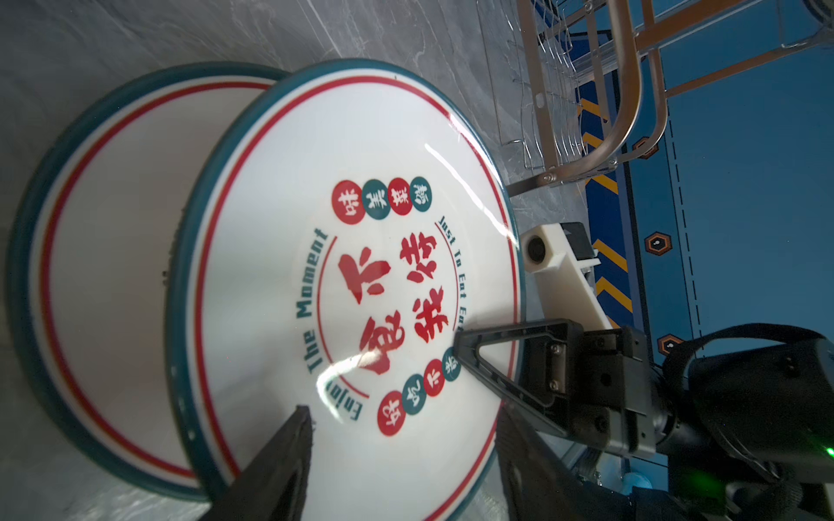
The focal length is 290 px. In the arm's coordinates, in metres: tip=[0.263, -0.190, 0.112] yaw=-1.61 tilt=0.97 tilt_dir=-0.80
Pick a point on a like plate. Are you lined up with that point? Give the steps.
Like plate: at (103, 271)
Going straight down, the gripper lands at: (338, 395)
Gap right in the picture ≈ -0.076 m
Gap up in the picture ≈ 0.047 m
Picture right, in the arm's axes = (cos(yaw), sin(yaw)) = (cos(-1.61), sin(-1.61)) = (-0.039, -0.999)
Picture up, in the arm's axes = (-sin(yaw), cos(yaw)) = (0.999, -0.039)
Move = gap right · picture right + gap up · picture up = -0.076 · (-0.039, -0.999) + 0.047 · (0.999, -0.039) = (0.050, 0.074) m
Goal = tip + move = (0.263, -0.190) + (0.050, 0.074) = (0.313, -0.116) m
Distance to move = √(0.050² + 0.074²) = 0.089 m
Lined up (within 0.02 m)? 0.089 ≥ 0.02, so no
